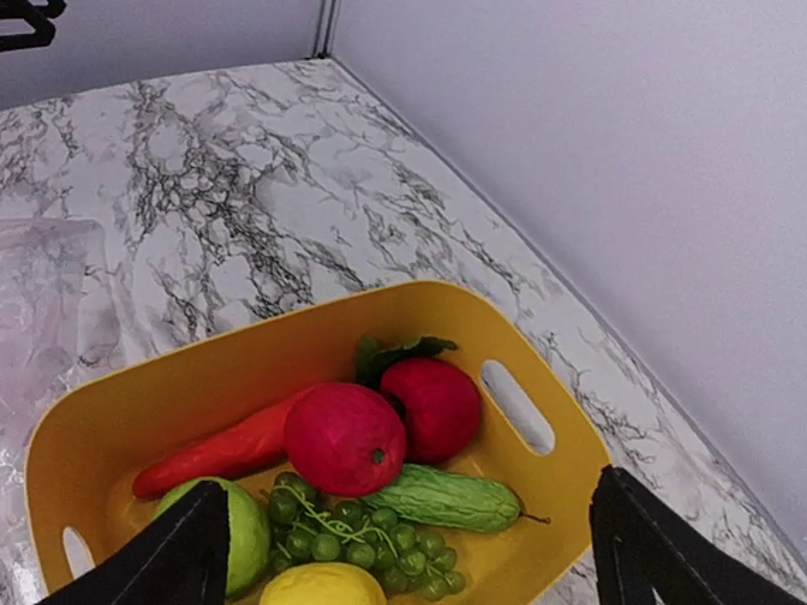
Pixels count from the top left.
Prompt: Which way, left or right, should you tell someone standing behind the camera and facing the same way to turn so the green apple is straight ahead?
1) right
2) left
Response: 2) left

Prompt: Moving sideways, through which edge could the carrot leave the frame after the shorter trip: left or right?
1) left
2) right
Response: 1) left

Prompt: For a narrow frame that holds only half the photo, right or left, which half should go in so the carrot is included?
1) left
2) right
Response: 1) left

